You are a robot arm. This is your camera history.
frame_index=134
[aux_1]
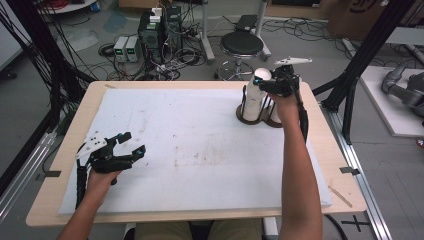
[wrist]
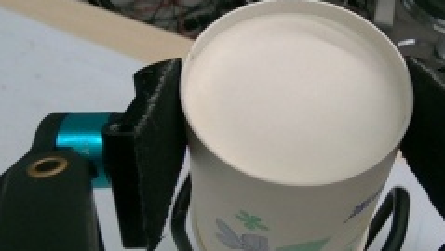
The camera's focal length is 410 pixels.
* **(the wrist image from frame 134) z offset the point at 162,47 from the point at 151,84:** 367mm
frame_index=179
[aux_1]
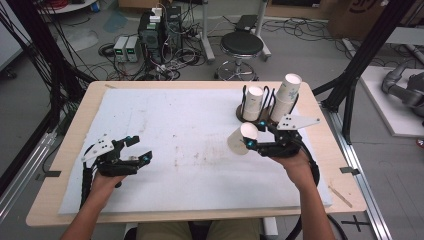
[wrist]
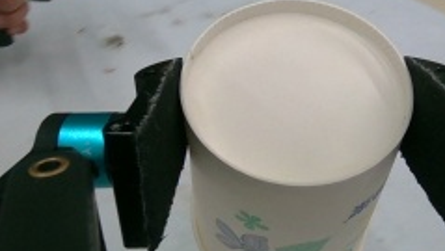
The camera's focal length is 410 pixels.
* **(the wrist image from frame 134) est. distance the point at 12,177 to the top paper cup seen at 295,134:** 55mm
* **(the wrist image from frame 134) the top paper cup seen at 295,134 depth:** 89mm
